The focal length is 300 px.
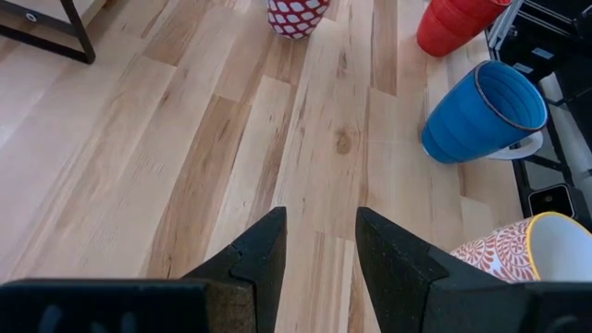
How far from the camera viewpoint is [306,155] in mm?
319

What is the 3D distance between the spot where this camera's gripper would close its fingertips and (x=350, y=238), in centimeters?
19.4

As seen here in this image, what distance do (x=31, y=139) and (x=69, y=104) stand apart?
4.3 centimetres

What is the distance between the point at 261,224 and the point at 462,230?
322mm

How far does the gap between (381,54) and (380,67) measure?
1.15 inches

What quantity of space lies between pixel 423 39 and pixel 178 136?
0.389 meters

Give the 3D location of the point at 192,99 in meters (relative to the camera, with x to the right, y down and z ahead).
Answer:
(-0.108, -0.071, 0.308)

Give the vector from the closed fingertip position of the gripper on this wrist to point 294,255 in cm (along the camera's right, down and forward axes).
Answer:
(-1.3, 5.9, 16.0)

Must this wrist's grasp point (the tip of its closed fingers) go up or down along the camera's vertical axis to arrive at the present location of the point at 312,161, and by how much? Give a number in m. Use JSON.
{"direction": "up", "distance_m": 0.027}

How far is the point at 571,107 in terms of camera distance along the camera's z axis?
2202 mm

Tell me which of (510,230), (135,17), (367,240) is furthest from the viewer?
(135,17)

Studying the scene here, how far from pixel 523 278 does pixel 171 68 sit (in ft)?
1.195

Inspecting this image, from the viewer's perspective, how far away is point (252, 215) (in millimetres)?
274

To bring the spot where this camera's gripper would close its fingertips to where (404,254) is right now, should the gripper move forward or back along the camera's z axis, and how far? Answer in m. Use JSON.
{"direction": "back", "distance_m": 0.039}

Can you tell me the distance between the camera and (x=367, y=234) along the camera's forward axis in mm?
93

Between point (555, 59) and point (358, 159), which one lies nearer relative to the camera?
point (358, 159)

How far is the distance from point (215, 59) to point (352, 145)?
0.184 m

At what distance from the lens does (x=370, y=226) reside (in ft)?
0.294

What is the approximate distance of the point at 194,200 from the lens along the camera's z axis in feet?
0.867

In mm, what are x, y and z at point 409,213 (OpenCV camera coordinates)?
(121, 48, 326)

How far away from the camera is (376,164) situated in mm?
343

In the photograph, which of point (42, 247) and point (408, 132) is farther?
point (408, 132)

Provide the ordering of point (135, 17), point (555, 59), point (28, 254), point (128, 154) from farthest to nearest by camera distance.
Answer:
point (555, 59) → point (135, 17) → point (128, 154) → point (28, 254)

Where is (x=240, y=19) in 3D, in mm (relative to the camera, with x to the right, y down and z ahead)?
(-73, -189, 378)

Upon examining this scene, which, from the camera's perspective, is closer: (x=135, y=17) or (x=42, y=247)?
(x=42, y=247)

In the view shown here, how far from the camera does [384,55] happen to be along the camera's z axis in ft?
1.417

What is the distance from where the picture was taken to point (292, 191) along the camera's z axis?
29.6 cm
